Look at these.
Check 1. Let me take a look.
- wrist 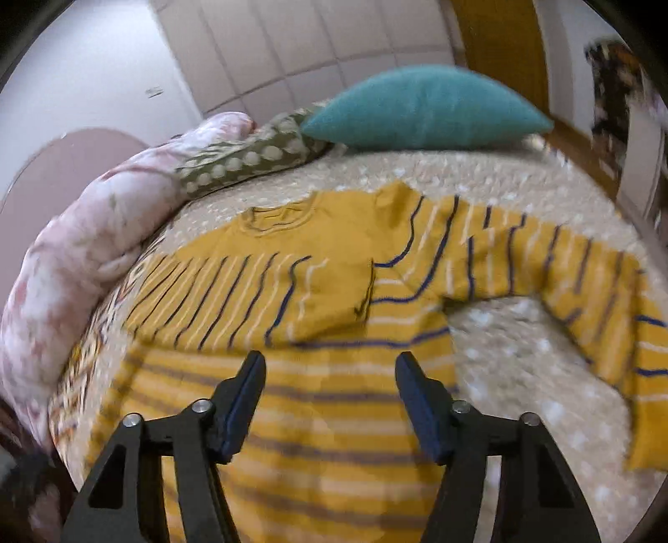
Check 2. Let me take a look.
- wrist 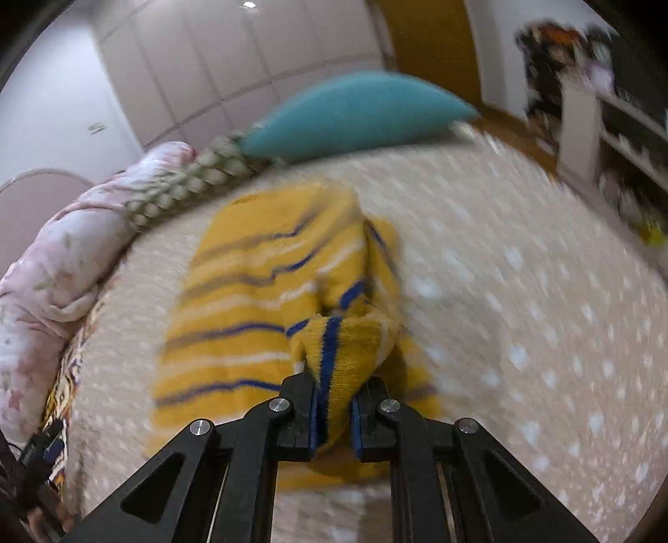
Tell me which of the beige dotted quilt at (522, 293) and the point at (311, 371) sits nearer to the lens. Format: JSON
{"answer": "point at (311, 371)"}
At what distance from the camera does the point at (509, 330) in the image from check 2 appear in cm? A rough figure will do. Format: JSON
{"answer_cm": 16}
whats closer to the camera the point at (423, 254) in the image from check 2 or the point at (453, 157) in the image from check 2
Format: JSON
{"answer": "point at (423, 254) in the image from check 2"}
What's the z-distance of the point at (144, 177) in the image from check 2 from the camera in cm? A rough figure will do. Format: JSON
{"answer_cm": 62}
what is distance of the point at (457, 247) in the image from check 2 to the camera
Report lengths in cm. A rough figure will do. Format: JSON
{"answer_cm": 23}
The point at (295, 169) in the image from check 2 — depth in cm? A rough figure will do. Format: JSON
{"answer_cm": 45}
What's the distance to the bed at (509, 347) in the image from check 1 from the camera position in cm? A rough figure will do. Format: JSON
{"answer_cm": 15}
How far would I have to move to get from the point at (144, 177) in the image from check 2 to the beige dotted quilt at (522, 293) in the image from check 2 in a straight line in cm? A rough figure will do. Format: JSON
{"answer_cm": 97}
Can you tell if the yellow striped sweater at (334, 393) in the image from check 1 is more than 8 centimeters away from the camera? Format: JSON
{"answer": true}
